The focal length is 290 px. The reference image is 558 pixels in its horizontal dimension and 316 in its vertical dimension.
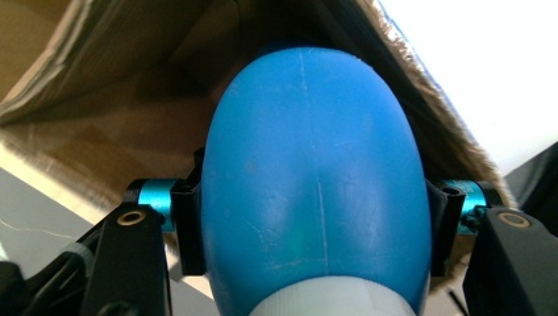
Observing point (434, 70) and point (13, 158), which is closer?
point (13, 158)

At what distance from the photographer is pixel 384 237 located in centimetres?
6.8

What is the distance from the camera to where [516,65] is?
0.774 ft

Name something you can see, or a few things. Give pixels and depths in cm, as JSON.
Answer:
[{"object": "blue rounded bottle", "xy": [313, 183], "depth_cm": 6.9}]

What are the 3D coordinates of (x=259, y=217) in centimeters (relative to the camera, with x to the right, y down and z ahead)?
(-0.5, 1.4, 6.9)

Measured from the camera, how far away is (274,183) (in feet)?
0.231

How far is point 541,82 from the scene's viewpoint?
9.54 inches

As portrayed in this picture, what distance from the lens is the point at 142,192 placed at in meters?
0.081

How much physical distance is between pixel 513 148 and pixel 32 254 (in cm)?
51.7

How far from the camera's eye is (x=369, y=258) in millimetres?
66

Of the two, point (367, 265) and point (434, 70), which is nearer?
point (367, 265)

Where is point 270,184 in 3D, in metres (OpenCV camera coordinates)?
(-0.002, 0.007, 0.070)

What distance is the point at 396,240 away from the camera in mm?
69

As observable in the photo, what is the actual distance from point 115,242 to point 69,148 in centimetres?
4.8

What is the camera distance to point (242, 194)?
0.072m

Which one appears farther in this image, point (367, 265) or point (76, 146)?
point (76, 146)

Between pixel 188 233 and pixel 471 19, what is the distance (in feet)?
0.851

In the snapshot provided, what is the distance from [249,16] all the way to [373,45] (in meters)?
0.157
